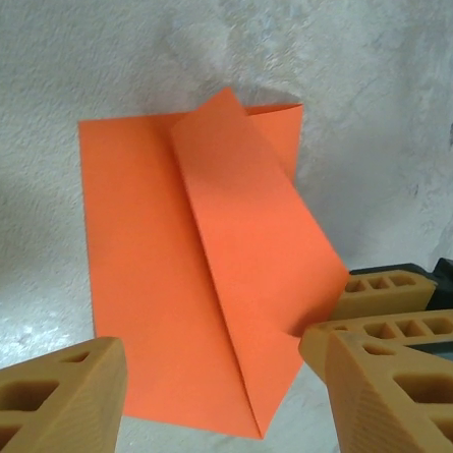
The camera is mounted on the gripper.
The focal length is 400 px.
my fingertips and the orange paper at pixel (215,265), less than 100 mm apart?
Answer: yes
